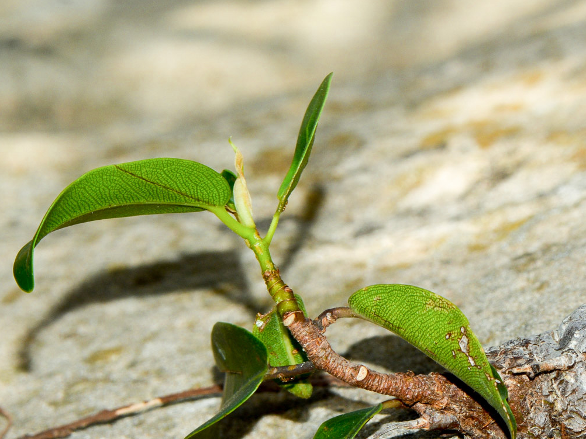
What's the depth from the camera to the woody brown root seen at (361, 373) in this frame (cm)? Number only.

23.4

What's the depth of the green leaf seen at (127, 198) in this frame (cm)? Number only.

23.4

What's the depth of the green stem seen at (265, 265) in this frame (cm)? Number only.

23.1

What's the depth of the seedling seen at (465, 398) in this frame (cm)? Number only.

24.2

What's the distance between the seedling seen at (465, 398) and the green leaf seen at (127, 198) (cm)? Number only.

9.6

